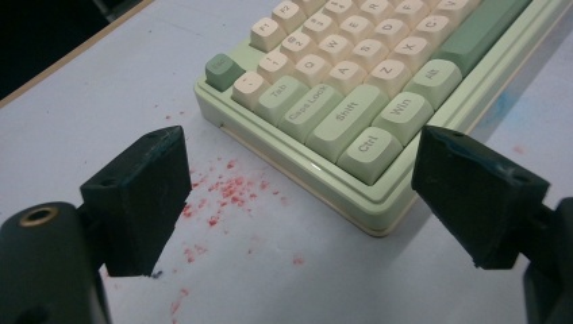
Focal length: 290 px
In this image, the depth of pixel (x=272, y=157) is roughly 0.155 metres.
The vector from pixel (x=272, y=157) to pixel (x=281, y=68) has a length of 0.049 metres.
In camera coordinates, pixel (x=284, y=134) has a depth of 0.142 metres.
The camera sees pixel (x=18, y=101) at a depth of 0.326 metres.
